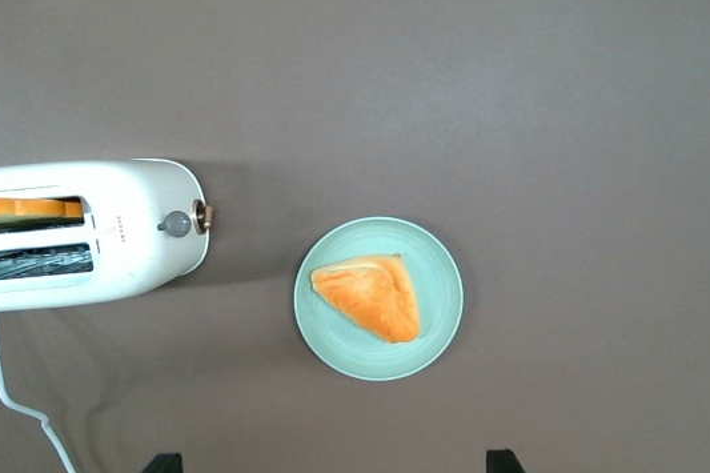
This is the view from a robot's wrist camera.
The plate located at column 349, row 349 less wide than 91 mm? Answer in JSON.
=> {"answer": false}
Find the real distance, not the image one, between the plate located at column 349, row 349 and the toaster located at column 136, row 231. I need it in mm. Answer in JSON.
=> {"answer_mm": 286}
How far back from the lens is the toaster in mm? Answer in JSON.
=> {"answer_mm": 449}
What distance separates the plate located at column 349, row 349 from the camera in mm? Answer in JSON.
=> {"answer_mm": 629}
